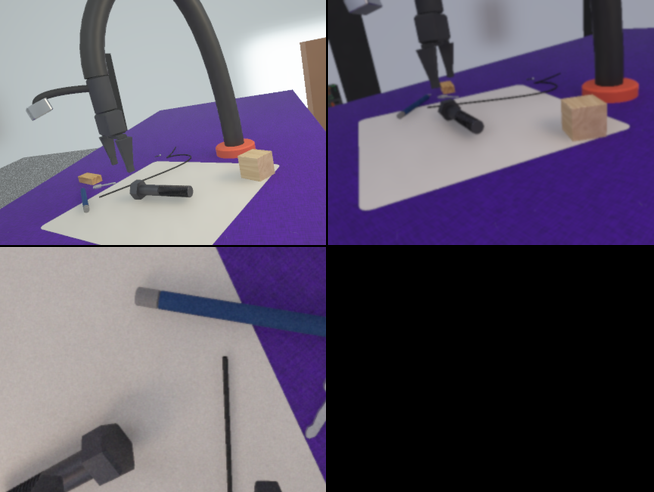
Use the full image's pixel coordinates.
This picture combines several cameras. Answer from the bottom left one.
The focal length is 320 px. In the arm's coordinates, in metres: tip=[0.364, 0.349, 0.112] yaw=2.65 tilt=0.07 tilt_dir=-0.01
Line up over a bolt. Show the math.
Bolt: at (97, 460)
Where the gripper would land: (169, 427)
Gap right in the picture ≈ -0.038 m
Gap up in the picture ≈ -0.005 m
Picture right, in the arm's axes = (cos(yaw), sin(yaw)) = (cos(2.65), sin(2.65)) = (-0.882, 0.472)
Picture up, in the arm's axes = (-sin(yaw), cos(yaw)) = (-0.472, -0.882)
Move = gap right × picture right + gap up × picture up = -0.038 × (-0.882, 0.472) + (-0.005) × (-0.472, -0.882) = (0.036, -0.014) m
New position = tip + move = (0.364, 0.349) + (0.036, -0.014) = (0.400, 0.335) m
Distance to move = √(0.036² + (-0.014)²) = 0.039 m
Lined up before moving (within 0.02 m)? 0.039 ≥ 0.02, so no
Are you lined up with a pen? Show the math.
Pen: at (251, 314)
Where the gripper would land: (169, 427)
Gap right in the picture ≈ 0.046 m
Gap up in the picture ≈ 0.078 m
Picture right, in the arm's axes = (cos(yaw), sin(yaw)) = (cos(2.65), sin(2.65)) = (-0.882, 0.472)
Picture up, in the arm's axes = (-sin(yaw), cos(yaw)) = (-0.472, -0.882)
Move = gap right × picture right + gap up × picture up = 0.046 × (-0.882, 0.472) + 0.078 × (-0.472, -0.882) = (-0.077, -0.047) m
New position = tip + move = (0.364, 0.349) + (-0.077, -0.047) = (0.287, 0.302) m
Distance to move = √((-0.077)² + (-0.047)²) = 0.090 m
Lined up (within 0.02 m)? 0.090 ≥ 0.02, so no
